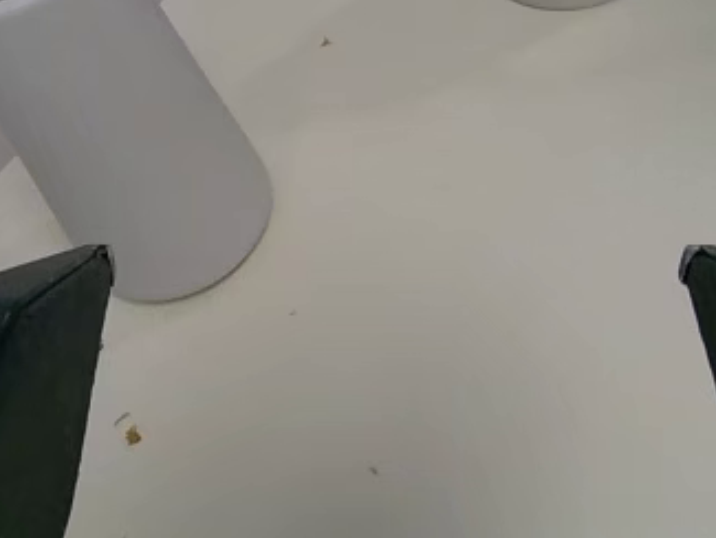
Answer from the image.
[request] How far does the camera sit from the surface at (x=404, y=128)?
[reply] 14.1 in.
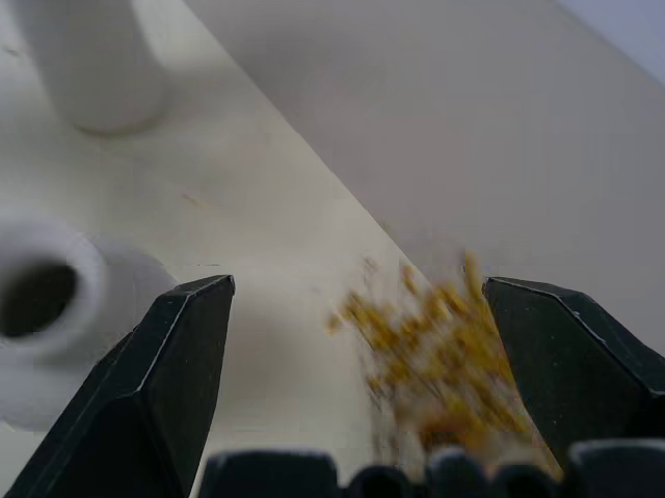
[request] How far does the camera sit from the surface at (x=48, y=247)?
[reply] 5.1 in.
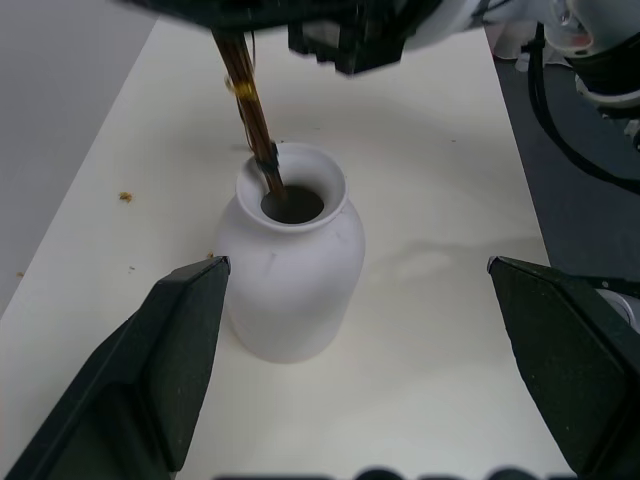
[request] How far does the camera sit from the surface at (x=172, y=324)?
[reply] 2.7 in.
